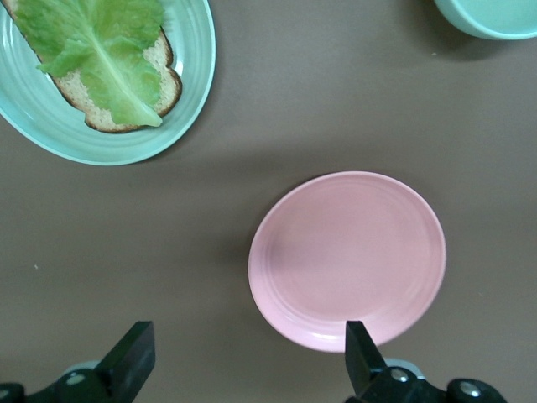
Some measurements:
<question>Is the light blue plate near (34,107) positioned on the right or on the left of the pink plate near (349,248), as seen in the image?</question>
<answer>left</answer>
<question>In the image, to move the light blue plate near (34,107) to the pink plate near (349,248), is the direction down or up?</question>
<answer>down</answer>
